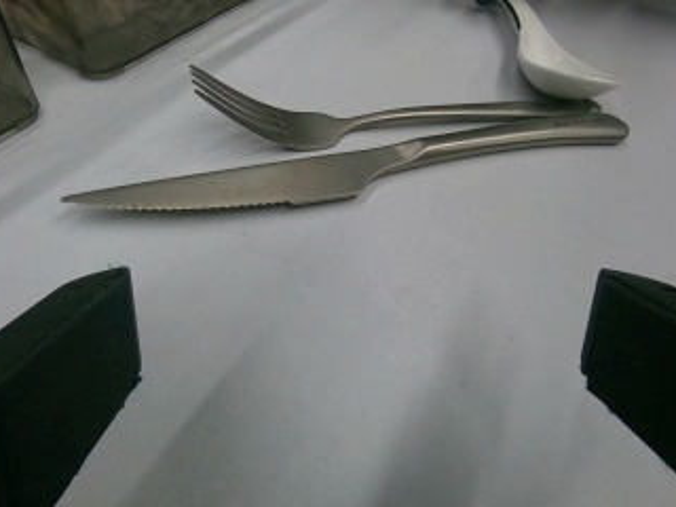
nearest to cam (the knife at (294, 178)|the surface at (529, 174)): knife at (294, 178)
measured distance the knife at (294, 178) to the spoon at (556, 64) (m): 0.15
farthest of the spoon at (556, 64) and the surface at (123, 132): spoon at (556, 64)
